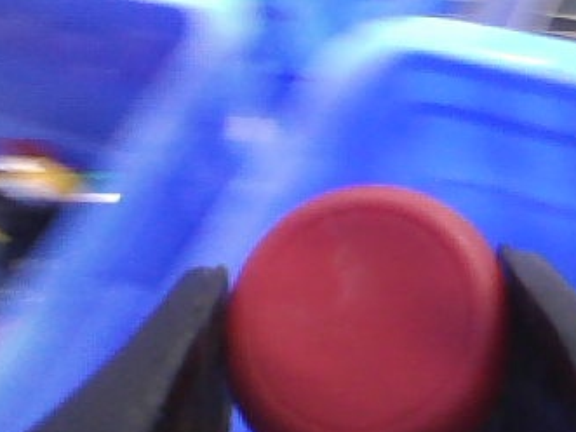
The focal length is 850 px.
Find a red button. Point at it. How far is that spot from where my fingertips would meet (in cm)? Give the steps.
Where the fingertips would meet: at (363, 323), depth ~ 11.7 cm
Red button: at (369, 302), depth ~ 10.2 cm
Forward = object depth - fingertip depth = 10.2 - 11.7 = -1.5 cm
Right of the fingertips ~ 0.1 cm
Down from the fingertips ~ -0.7 cm
Straight-line distance = sqrt(forward**2 + right**2 + down**2) = sqrt((-1.5)**2 + 0.1**2 + (-0.7)**2) = 1.7 cm
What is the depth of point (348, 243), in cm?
10.6
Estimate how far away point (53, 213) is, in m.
0.44
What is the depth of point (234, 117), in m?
0.31
